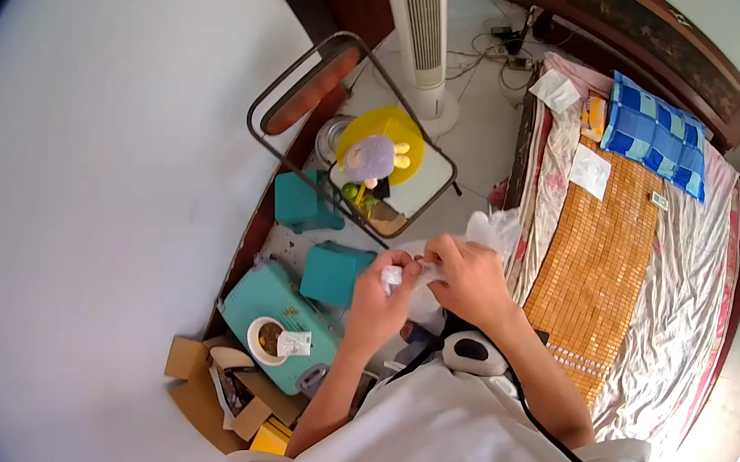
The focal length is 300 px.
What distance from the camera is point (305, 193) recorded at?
126.8 cm

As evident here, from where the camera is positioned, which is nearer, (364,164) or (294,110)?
(294,110)

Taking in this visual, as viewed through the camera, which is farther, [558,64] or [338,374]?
[558,64]

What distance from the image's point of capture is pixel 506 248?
477 mm

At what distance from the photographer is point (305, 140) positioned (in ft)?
4.868

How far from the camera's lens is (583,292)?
0.830 meters

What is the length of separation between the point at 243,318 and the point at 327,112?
3.852ft

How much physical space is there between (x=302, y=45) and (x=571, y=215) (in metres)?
1.160

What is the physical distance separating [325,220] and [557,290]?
1.029 meters

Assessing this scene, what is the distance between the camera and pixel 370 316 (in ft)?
1.023

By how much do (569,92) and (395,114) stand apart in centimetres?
70.4

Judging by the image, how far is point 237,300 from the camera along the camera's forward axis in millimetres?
1299

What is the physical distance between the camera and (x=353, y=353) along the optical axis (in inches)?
12.35

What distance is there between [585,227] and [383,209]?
746 millimetres

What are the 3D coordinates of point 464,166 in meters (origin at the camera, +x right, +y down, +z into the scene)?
(0.458, -0.321, 1.372)

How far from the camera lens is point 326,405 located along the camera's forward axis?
1.034ft

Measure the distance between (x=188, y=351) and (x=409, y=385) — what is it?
4.371 feet

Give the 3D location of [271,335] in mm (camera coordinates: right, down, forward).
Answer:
(-454, 469, 1234)

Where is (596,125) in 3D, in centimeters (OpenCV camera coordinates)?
(84.5, -41.3, 81.9)

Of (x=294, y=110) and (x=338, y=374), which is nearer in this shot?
(x=338, y=374)

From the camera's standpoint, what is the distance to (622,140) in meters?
0.797
